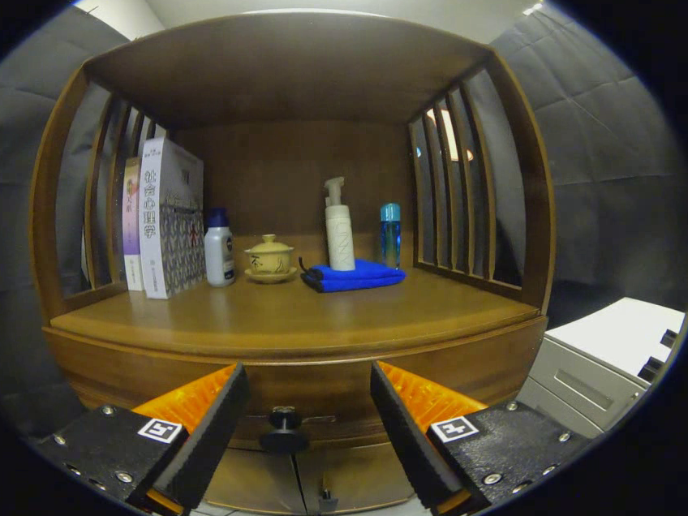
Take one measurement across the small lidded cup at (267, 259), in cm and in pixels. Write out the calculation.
Real span: about 7.5 cm
Edge pixels: (248, 259), (293, 259)
Span in pixels = 293 - 248 = 45 px
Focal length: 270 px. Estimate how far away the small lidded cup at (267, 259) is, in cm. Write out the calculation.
Distance = focal length * real span / span in pixels = 270 * 7.5 / 45 = 45.0 cm
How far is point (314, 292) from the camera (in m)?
0.364
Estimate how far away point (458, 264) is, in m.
0.395
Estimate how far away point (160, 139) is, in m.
0.331
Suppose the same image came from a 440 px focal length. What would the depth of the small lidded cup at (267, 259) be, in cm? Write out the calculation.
Distance = focal length * real span / span in pixels = 440 * 7.5 / 45 = 73.3 cm
